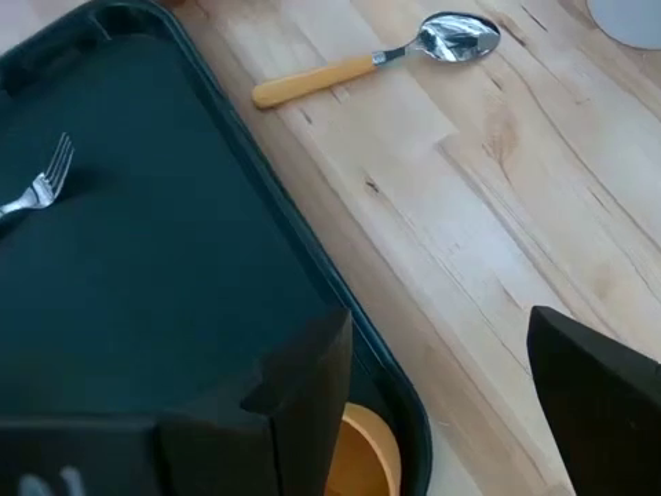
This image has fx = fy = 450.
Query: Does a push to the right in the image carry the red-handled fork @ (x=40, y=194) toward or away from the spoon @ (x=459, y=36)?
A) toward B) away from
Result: A) toward
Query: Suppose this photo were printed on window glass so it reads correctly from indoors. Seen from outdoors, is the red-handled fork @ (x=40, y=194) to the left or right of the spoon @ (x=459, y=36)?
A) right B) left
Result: A) right
